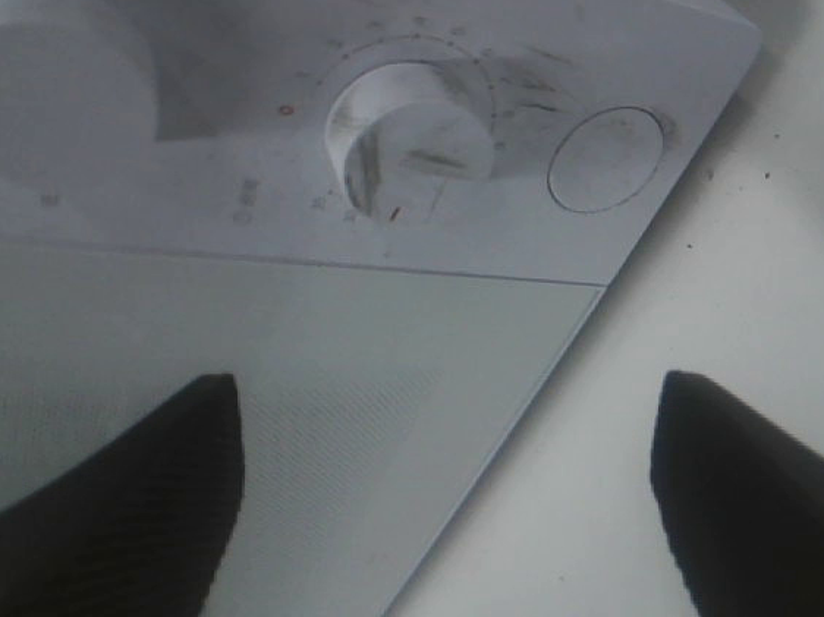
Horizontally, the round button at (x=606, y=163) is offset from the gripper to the right.
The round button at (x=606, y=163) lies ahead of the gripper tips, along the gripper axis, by 98mm.
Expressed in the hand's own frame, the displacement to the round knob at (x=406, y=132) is 7mm to the left, 36mm up and 57mm forward.
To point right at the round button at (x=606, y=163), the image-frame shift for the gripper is up.
